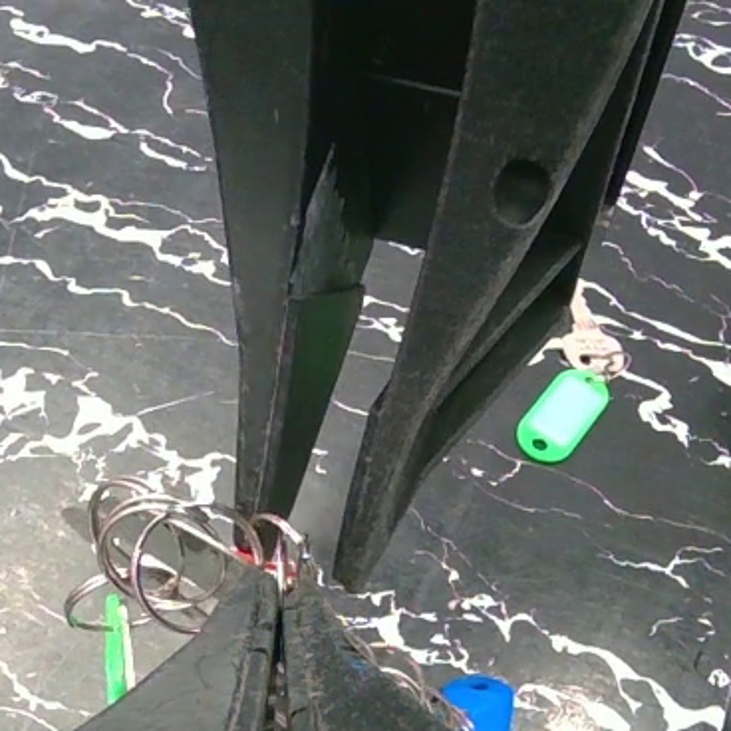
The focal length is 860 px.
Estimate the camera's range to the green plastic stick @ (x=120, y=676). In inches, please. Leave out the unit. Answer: 10.6
